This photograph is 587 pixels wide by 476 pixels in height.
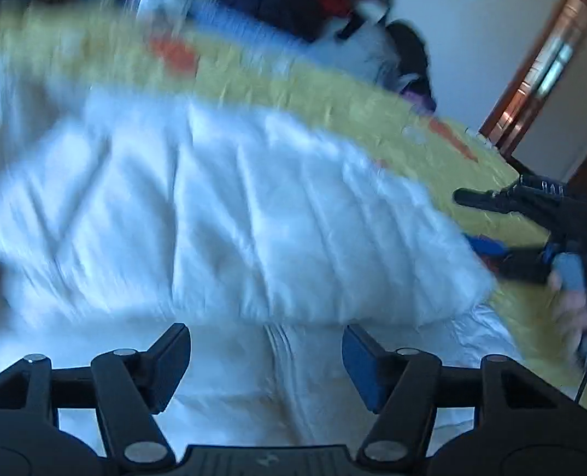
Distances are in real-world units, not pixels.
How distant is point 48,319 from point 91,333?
0.98 inches

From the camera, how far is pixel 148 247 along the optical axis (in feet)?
0.796

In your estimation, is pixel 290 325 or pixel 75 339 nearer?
pixel 75 339

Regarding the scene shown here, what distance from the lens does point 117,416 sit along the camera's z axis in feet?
0.224

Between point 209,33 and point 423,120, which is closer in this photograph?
point 209,33

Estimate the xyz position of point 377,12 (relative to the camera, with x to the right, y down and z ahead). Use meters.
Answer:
(0.392, -1.004, 1.614)

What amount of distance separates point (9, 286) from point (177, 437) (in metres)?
0.123

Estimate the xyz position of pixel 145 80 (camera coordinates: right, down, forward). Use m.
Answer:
(-0.172, -0.186, 0.435)

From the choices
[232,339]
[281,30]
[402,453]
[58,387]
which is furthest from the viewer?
[281,30]

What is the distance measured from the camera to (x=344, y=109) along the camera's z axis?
2.070ft

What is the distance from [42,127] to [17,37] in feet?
0.790

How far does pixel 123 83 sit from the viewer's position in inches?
16.14

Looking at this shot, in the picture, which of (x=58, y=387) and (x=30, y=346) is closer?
(x=58, y=387)

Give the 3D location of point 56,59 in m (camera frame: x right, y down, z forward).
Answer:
(-0.271, -0.208, 0.383)

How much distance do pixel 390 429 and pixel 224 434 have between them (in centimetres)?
14.2

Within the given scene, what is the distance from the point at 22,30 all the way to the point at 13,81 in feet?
0.694

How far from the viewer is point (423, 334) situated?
1.019 ft

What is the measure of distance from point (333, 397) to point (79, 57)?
1.489 feet

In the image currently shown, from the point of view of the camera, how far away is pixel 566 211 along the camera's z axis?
0.961 feet

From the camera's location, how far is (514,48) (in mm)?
1820

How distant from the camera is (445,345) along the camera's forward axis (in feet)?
1.024

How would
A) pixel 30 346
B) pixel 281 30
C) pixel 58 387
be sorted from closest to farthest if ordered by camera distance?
pixel 58 387 → pixel 30 346 → pixel 281 30

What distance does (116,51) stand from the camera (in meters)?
0.459
